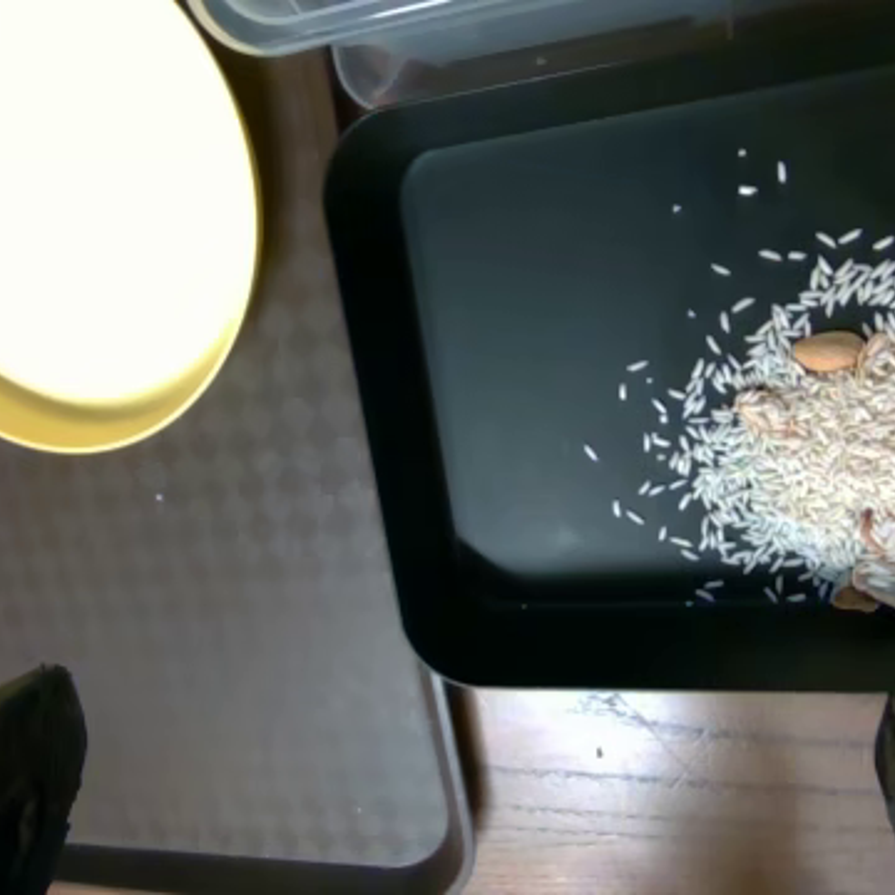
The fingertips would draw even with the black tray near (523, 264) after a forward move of 0.197 meters.
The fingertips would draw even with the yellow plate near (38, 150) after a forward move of 0.246 meters.
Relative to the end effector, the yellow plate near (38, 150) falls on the left.
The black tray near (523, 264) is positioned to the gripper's right.
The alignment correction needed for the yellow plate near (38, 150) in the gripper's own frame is 0.164 meters to the left and 0.047 meters up.
